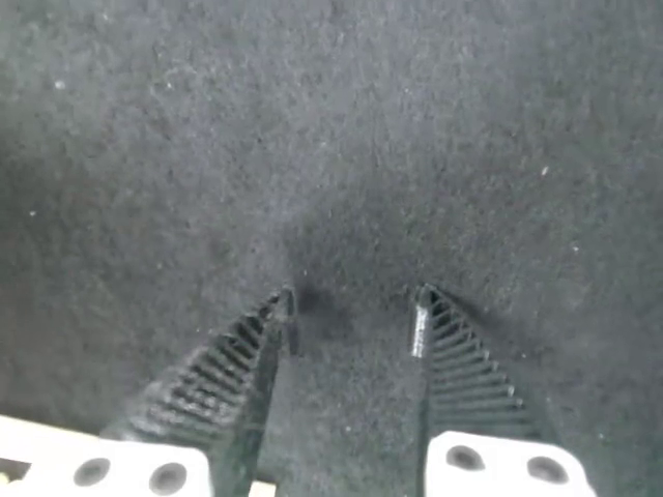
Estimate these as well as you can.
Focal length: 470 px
Question: Distance, the surface at (37,49) to the surface at (385,97)?
Answer: 8.7cm

Question: How far does the camera sit from the surface at (385,97)?
Answer: 11.2cm

Question: Please tell me the depth of the surface at (385,171) as seen from the camera.
Answer: 11.6cm

Question: How far from the camera would you say the surface at (37,49) is?
Answer: 11.7cm

